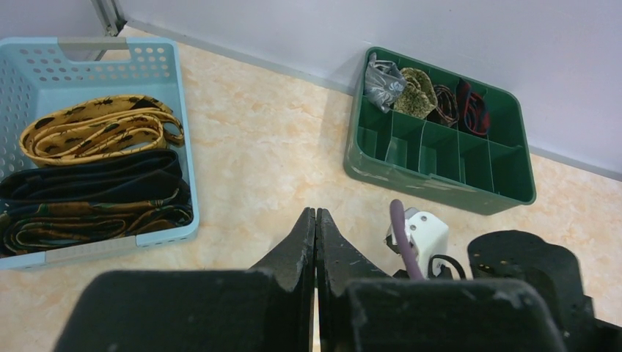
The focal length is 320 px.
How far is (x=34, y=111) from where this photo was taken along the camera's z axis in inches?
17.12

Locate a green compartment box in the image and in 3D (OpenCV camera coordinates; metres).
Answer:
(441, 192), at (0.197, 0.026, 0.500)

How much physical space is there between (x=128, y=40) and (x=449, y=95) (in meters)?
0.518

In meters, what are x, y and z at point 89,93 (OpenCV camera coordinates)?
(-0.343, -0.125, 0.473)

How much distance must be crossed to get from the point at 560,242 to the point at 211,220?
0.609 meters

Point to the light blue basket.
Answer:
[184, 147]

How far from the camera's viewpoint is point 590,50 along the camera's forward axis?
0.494 m

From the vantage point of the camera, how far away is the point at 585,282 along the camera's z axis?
546mm

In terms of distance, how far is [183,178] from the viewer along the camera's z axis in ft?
1.417

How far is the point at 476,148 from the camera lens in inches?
21.84

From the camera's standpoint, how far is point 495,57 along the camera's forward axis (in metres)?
0.536

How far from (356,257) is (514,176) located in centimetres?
54.6

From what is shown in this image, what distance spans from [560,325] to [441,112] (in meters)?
0.380

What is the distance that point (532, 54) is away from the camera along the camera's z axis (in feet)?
1.702

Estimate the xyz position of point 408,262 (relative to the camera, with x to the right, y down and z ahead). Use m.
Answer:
(0.086, 0.081, 0.297)

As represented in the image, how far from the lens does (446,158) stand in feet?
1.803

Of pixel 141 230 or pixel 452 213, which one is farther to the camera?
pixel 452 213

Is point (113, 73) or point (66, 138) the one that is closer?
point (66, 138)

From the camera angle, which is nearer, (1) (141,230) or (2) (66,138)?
(1) (141,230)
